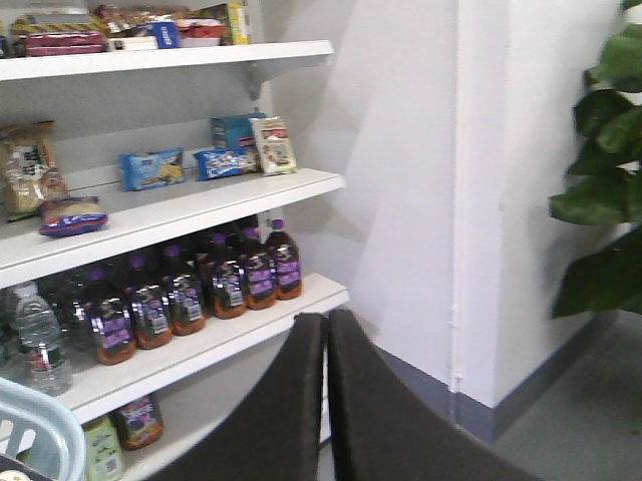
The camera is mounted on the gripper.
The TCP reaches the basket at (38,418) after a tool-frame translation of 18.7 cm left, 16.8 cm down and 16.5 cm forward.
